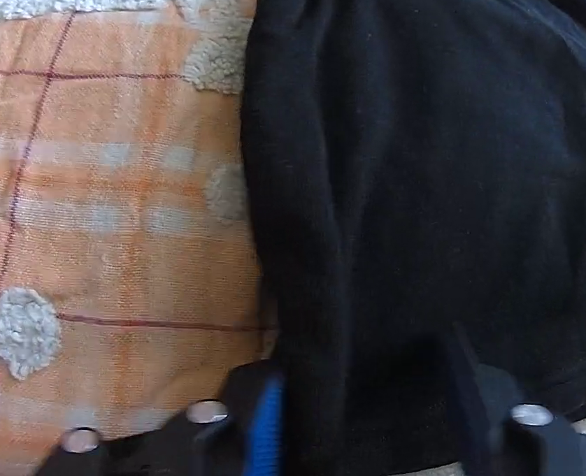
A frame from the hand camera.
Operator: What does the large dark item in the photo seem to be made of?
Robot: It seems to be made of soft fabric.
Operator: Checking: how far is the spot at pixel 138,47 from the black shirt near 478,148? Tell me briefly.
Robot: roughly 12.2 centimeters
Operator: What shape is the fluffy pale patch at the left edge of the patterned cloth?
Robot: Roughly round
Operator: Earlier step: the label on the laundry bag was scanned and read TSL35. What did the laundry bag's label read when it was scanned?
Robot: The label read TSL35.
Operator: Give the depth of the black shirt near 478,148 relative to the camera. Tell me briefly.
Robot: 13.6 centimeters or so.
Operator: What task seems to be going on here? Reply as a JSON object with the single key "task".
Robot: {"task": "handling or folding a dark piece of cloth"}
